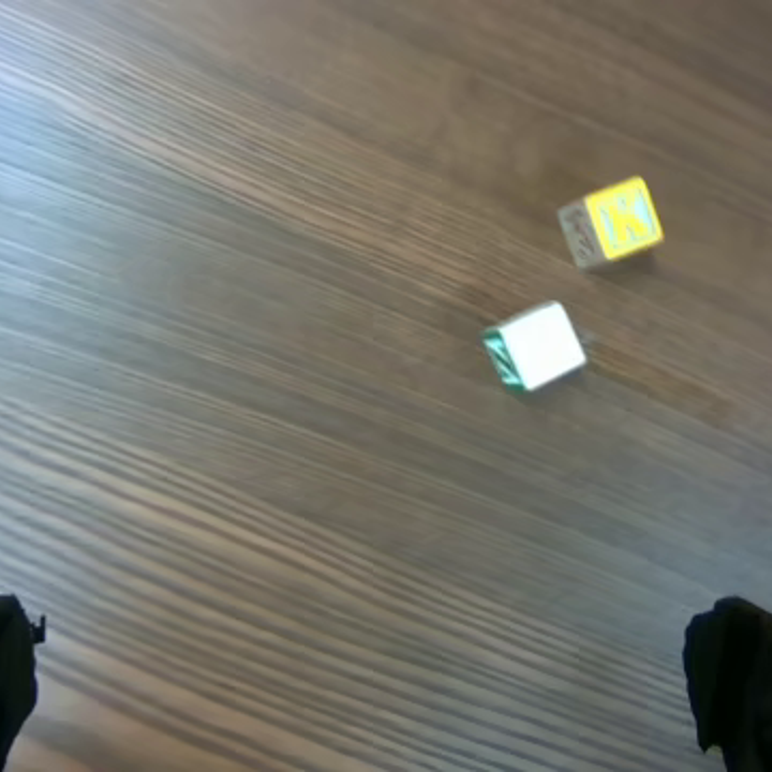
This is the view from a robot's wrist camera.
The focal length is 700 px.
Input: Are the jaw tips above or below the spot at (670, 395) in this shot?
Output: below
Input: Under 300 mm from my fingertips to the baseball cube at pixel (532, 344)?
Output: yes
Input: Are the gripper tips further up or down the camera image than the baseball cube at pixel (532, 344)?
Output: down
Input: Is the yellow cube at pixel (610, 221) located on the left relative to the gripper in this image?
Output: no
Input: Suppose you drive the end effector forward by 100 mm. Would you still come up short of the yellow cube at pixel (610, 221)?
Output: yes
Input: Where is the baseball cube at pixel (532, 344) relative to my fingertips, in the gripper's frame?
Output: 68 mm right, 43 mm down, 207 mm forward
